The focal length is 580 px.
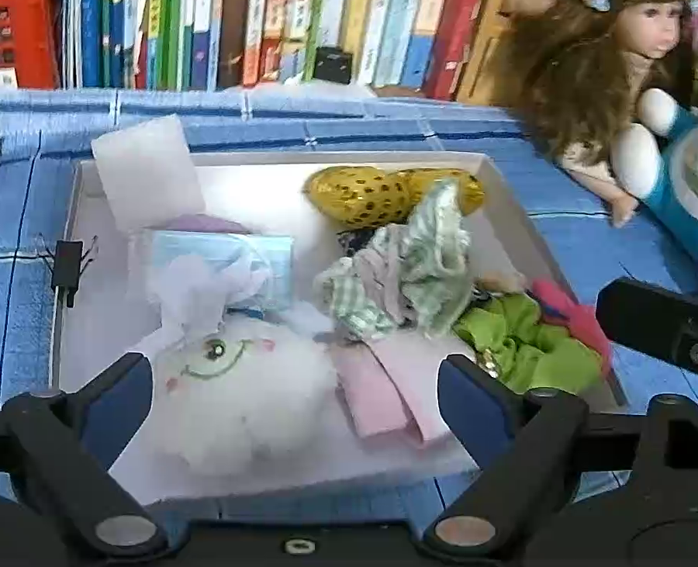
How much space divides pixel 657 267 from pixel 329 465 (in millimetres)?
319

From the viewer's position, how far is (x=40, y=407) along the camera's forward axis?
88 mm

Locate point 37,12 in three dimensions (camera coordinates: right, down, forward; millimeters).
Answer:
(-216, -186, 330)

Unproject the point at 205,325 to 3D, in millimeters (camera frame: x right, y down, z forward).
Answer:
(-65, 20, 259)

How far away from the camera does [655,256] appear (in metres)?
0.44

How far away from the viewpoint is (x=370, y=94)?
522 millimetres

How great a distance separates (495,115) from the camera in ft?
1.73

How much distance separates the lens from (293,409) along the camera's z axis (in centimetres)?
25.3

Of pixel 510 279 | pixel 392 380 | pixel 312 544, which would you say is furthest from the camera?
pixel 510 279

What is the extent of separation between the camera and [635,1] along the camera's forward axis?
1.281 ft

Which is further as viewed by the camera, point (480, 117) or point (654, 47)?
point (480, 117)

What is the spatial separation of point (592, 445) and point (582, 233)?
0.38m

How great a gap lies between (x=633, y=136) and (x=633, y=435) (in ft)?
1.41

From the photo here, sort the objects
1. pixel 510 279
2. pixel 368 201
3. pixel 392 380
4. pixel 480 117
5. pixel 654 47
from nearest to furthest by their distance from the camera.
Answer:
pixel 392 380, pixel 510 279, pixel 368 201, pixel 654 47, pixel 480 117

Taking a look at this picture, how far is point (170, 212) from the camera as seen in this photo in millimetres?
316

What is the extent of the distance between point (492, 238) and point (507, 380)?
0.14m

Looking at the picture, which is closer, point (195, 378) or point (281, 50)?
point (195, 378)

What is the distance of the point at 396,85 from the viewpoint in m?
0.54

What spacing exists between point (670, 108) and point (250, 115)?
0.37m

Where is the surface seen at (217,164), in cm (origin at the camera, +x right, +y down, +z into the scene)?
(-8.6, -7.8, 36.7)

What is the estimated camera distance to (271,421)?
0.25 metres

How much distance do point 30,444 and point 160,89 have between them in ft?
1.46

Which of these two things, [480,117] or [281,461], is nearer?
[281,461]
